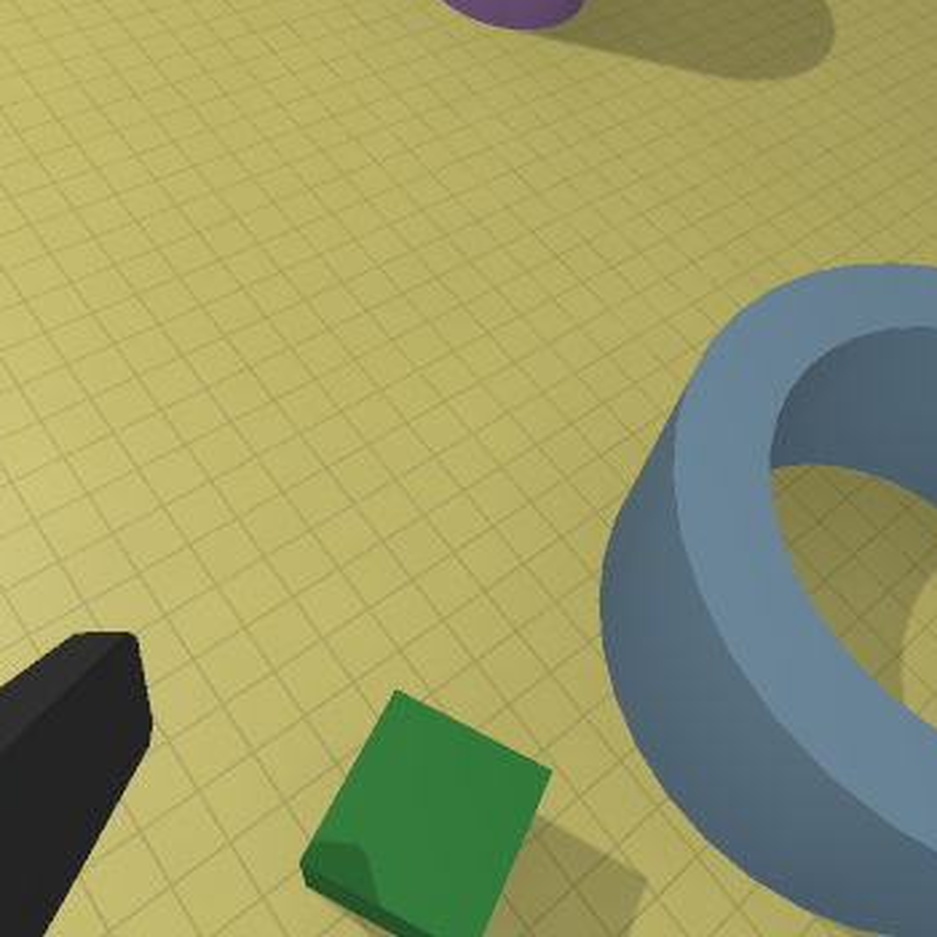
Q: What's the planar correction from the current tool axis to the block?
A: left 0.7 inches; down 1.3 inches
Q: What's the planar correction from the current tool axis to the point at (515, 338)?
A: left 0.3 inches; up 0.5 inches
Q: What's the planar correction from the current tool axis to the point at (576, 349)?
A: right 0.2 inches; up 0.3 inches
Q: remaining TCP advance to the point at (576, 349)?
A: 4.6 inches
